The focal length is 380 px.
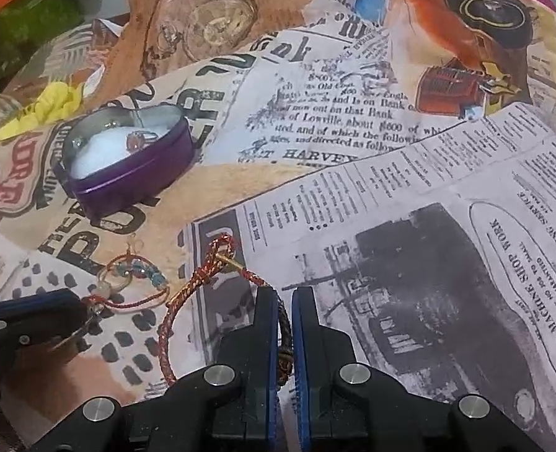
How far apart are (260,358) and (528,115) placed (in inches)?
10.41

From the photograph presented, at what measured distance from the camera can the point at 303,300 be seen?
11.4cm

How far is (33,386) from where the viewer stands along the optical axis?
5.79 inches

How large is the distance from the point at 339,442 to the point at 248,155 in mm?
217

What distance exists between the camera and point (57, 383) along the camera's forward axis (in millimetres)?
151

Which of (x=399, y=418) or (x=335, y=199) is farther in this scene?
(x=335, y=199)

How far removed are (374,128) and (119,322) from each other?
0.20 m

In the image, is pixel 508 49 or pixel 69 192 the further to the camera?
pixel 508 49

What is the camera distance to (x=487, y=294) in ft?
0.53

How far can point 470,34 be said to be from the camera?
0.45m

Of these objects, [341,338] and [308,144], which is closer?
[341,338]

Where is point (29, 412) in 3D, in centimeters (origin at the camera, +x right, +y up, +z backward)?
(-11.5, -8.9, -13.5)

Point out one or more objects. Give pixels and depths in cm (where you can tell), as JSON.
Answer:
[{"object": "braided red-and-gold cord bracelet", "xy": [190, 291]}, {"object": "bedcover", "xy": [475, 230], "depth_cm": 18.3}, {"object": "purple heart-shaped tin", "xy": [139, 173], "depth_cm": 24.2}]

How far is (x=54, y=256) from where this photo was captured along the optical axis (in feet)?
0.72

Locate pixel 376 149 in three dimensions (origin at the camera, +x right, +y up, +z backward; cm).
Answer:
(6.5, 5.0, -24.2)

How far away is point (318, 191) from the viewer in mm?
224

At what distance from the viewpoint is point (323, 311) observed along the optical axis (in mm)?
173

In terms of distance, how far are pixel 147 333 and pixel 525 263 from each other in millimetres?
193
